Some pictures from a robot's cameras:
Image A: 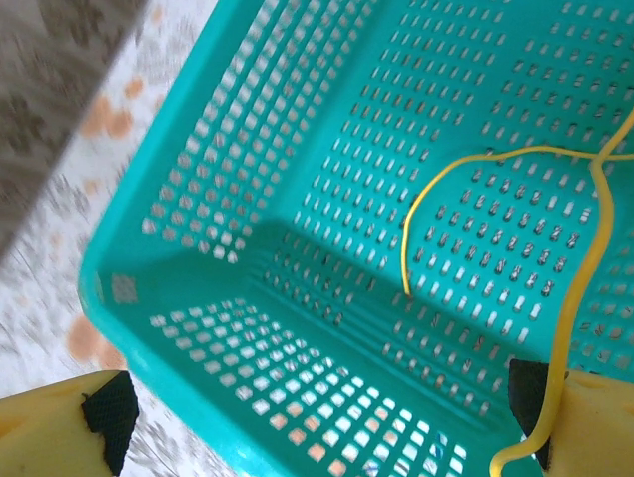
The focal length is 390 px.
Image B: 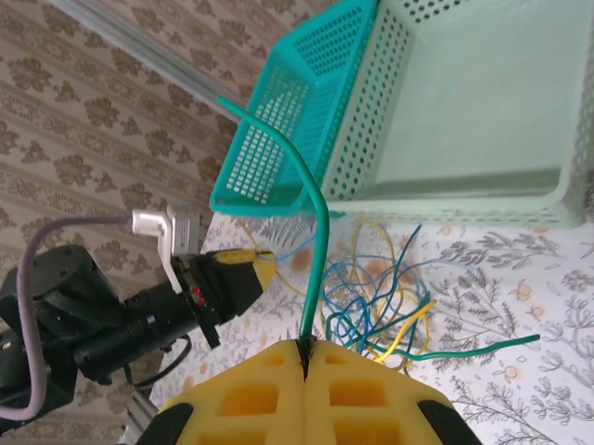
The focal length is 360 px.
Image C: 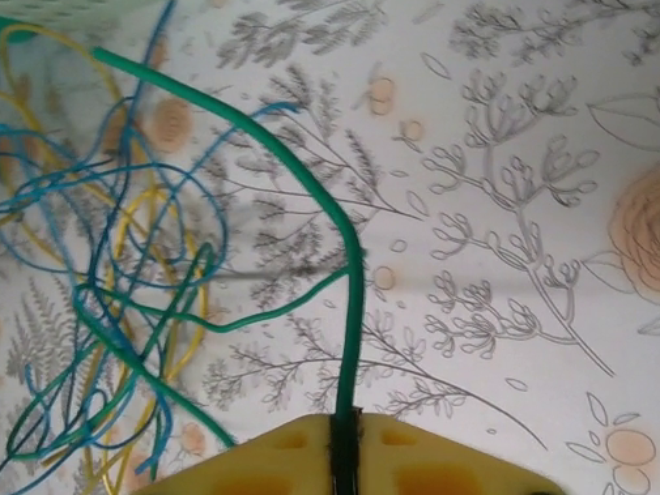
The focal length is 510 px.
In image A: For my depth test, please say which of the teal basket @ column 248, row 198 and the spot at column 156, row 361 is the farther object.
I think the teal basket @ column 248, row 198.
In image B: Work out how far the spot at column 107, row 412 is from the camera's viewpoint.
It's roughly 30.2 inches from the lens.
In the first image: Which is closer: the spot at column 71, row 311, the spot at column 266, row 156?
The spot at column 266, row 156 is nearer.
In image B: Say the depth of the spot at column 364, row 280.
The camera is 17.6 inches from the spot at column 364, row 280.
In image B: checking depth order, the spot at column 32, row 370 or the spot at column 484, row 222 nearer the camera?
The spot at column 32, row 370 is closest.
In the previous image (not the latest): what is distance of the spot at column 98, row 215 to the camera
About 30.4 inches from the camera.
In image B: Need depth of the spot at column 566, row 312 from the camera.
Roughly 11.2 inches.
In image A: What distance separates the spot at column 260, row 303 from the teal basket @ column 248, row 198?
The distance is about 2.9 inches.
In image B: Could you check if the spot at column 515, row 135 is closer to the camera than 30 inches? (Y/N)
Y.
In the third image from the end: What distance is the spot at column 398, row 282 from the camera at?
I'd estimate 9.7 inches.
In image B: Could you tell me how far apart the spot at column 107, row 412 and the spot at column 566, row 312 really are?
Looks like 33.8 inches.
